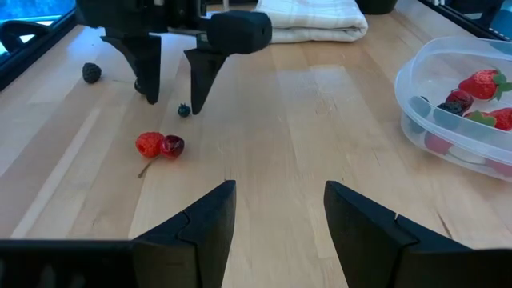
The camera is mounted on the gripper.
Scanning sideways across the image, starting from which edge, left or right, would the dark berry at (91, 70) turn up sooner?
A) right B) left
B)
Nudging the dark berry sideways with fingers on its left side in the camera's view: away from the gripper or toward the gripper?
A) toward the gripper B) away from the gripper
A)
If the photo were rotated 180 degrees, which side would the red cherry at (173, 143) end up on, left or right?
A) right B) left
A)
